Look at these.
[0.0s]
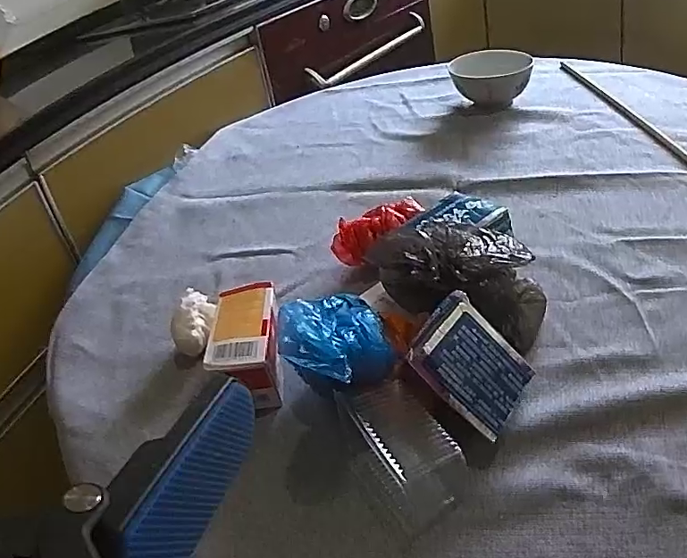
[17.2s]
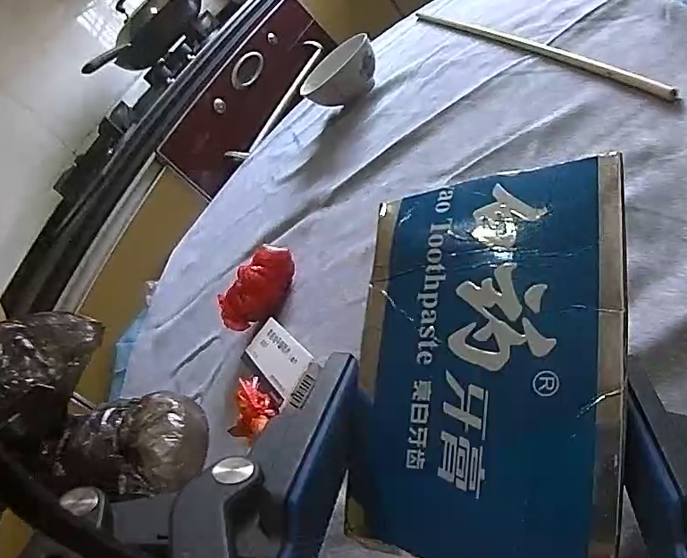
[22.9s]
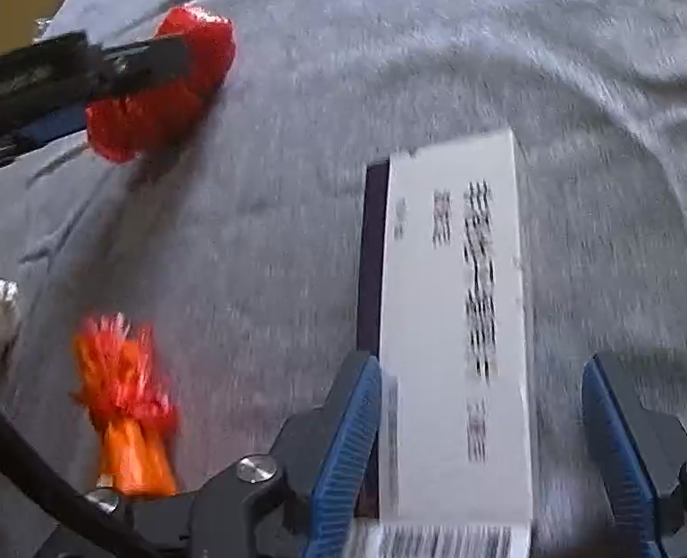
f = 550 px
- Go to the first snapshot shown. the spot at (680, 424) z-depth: 0.282 m
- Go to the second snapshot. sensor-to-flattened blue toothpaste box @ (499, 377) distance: 0.098 m
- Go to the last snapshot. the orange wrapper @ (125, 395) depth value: 0.178 m
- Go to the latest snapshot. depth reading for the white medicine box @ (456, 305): 0.135 m
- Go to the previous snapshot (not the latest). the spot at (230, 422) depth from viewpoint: 0.453 m
